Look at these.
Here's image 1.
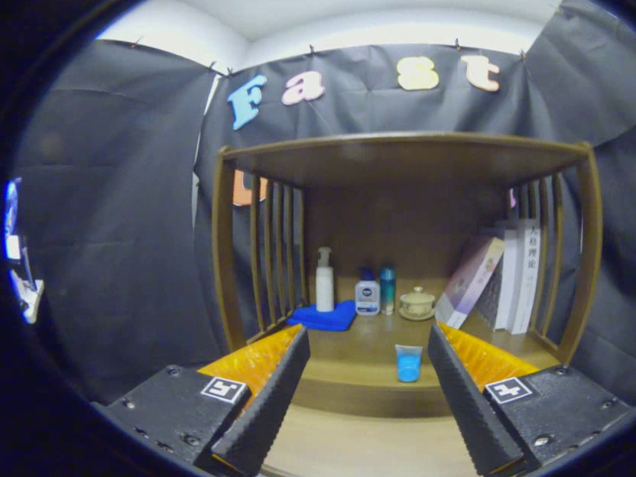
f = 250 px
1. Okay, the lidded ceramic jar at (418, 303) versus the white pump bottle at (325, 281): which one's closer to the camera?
The lidded ceramic jar.
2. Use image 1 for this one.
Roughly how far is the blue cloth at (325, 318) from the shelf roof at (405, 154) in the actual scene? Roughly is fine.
43 centimeters.
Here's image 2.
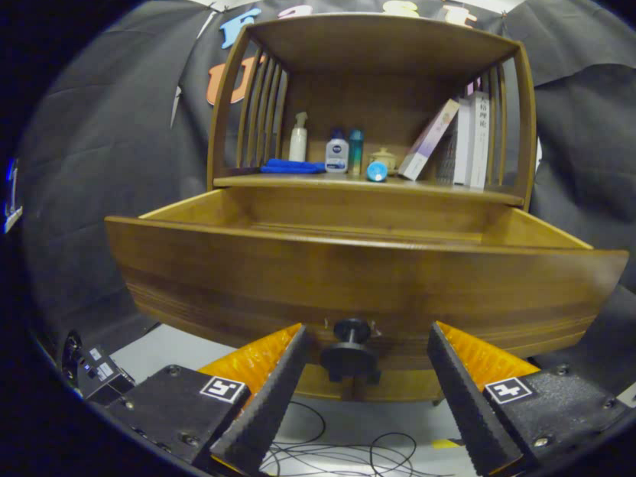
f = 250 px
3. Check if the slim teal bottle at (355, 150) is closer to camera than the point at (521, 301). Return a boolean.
False
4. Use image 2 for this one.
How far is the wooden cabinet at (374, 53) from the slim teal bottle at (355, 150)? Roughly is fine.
33 centimeters.
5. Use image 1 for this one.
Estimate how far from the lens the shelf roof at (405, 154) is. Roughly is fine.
32 centimeters.
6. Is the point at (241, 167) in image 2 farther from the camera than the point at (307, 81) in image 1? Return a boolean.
False
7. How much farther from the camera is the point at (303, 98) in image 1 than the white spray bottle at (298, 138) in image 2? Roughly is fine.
37 centimeters.
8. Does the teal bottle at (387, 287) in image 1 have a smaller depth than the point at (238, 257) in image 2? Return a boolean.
False
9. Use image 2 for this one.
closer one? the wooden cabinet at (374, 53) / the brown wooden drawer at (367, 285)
The brown wooden drawer.
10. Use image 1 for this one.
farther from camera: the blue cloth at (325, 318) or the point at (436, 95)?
The point at (436, 95).
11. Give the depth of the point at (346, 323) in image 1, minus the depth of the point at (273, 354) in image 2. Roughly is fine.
41 centimeters.
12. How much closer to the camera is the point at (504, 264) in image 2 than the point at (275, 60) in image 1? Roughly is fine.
98 centimeters.
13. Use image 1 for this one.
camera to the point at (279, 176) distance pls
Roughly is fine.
48 centimeters.
